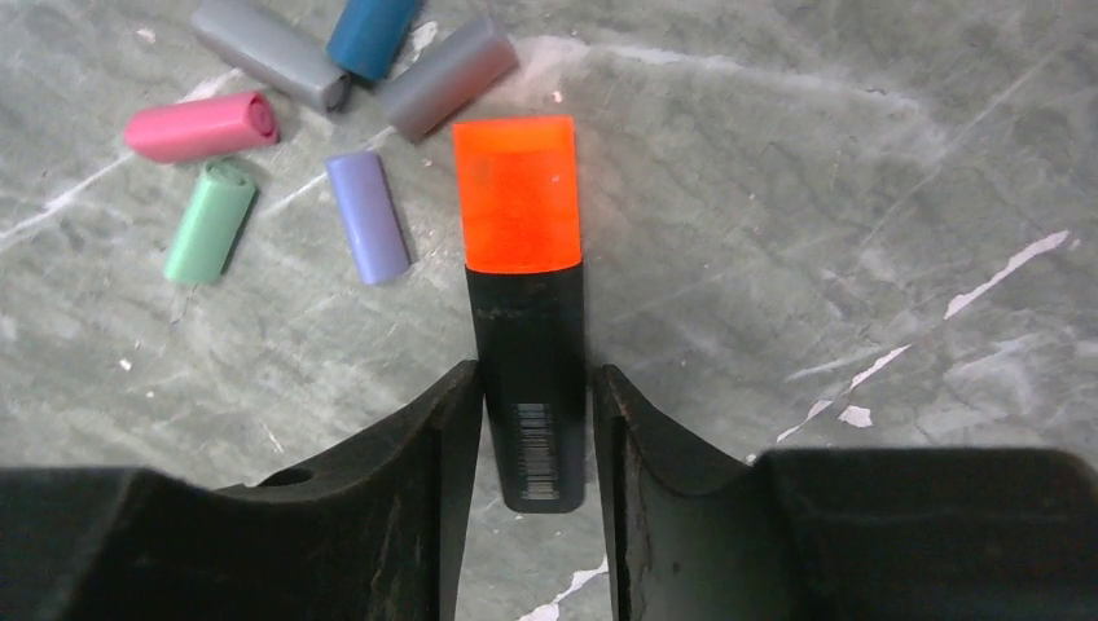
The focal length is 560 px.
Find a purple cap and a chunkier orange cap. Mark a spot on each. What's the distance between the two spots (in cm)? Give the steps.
Purple cap: pixel (356, 174), depth ≈ 12.8 cm
Chunkier orange cap: pixel (515, 152), depth ≈ 11.5 cm
Gap in the image plane ≈ 3.7 cm
Depth gap = 12.8 - 11.5 = 1.3 cm
Total distance = √(gap in the image plane² + depth gap²) = √(3.7² + 1.3²) = 3.9 cm
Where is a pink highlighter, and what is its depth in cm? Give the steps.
Location: (192, 130)
Opposite edges: (126, 142), (273, 116)
Size in the image = √((273 - 126)² + (142 - 116)²) = 149 px
Real size ≈ 3.3 cm
Depth = focal length · real size / size in the image = 560 · 3.3 / 149 = 12.4 cm
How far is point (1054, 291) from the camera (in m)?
0.13
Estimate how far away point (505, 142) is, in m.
0.11
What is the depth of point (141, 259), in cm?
15.0
